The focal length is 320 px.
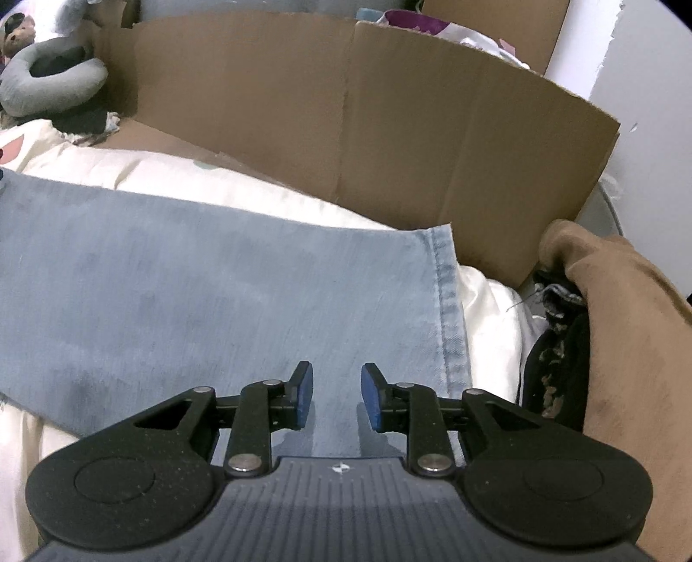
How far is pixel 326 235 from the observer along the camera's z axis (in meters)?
0.290

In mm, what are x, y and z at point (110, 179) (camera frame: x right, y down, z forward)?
(-301, -148, 300)

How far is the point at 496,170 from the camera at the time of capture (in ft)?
0.772

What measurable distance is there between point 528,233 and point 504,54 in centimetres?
19.6

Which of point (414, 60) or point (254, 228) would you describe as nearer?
point (414, 60)

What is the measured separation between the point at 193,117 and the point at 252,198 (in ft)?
0.747

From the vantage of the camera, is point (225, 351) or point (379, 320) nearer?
point (225, 351)

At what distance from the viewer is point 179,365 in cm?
19.4

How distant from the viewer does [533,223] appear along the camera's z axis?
9.73 inches

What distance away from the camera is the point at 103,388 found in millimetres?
166

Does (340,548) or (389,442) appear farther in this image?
(389,442)

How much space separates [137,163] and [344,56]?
11.66 inches

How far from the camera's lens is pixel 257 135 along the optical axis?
35.6 centimetres

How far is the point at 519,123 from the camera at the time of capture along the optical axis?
0.196m

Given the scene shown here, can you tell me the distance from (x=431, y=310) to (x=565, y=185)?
0.515 feet

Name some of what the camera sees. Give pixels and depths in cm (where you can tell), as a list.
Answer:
- cardboard wall (346,121): 28.5 cm
- stitched hem (450,311): 24.5 cm
- brown garment (627,329)
- white bedsheet (489,311): 26.2 cm

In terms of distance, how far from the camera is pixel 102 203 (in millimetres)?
269

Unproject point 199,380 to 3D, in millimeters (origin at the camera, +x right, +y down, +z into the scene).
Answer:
(-100, 55, 192)
